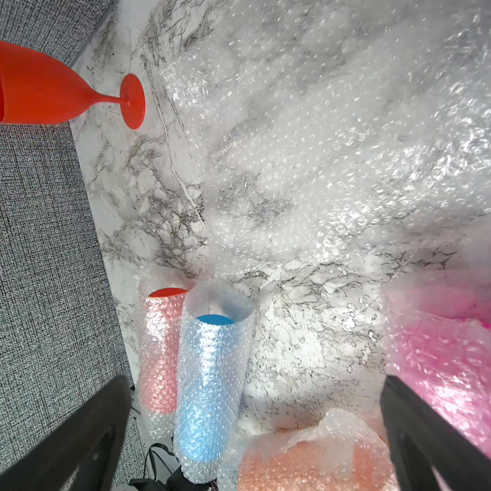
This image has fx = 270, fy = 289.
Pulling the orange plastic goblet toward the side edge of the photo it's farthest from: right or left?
right

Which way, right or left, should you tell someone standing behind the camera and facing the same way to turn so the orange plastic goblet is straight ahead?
left

